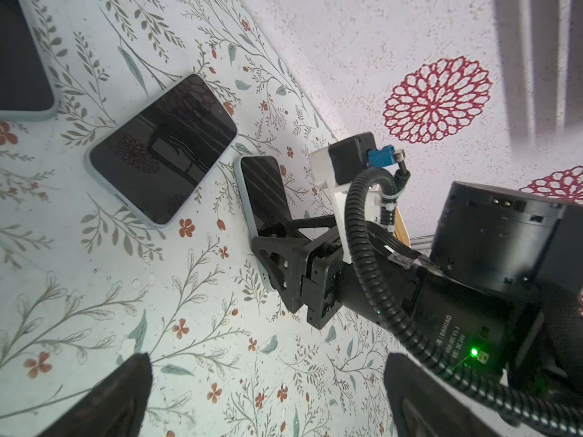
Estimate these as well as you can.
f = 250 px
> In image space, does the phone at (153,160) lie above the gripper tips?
Yes.
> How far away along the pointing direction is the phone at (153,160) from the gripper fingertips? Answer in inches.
5.8 in.
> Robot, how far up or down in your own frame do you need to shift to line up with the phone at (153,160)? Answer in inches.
Up: 1.5 in.
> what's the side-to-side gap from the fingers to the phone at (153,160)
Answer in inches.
Left: 3.6 in.
